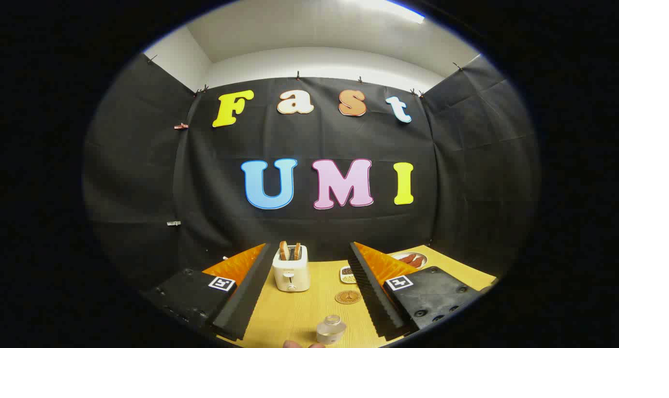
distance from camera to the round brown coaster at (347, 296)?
Somewhere near 402 mm.
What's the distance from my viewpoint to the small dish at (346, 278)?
About 542 mm from the camera.
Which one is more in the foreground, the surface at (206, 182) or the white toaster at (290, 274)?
Closer: the white toaster at (290, 274)
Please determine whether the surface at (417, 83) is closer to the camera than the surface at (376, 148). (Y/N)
N
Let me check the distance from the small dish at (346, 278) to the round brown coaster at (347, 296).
Around 141 mm.
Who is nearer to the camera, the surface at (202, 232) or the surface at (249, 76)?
The surface at (202, 232) is closer to the camera.
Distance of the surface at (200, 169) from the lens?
Roughly 783 mm from the viewpoint.
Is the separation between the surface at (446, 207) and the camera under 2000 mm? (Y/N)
Y
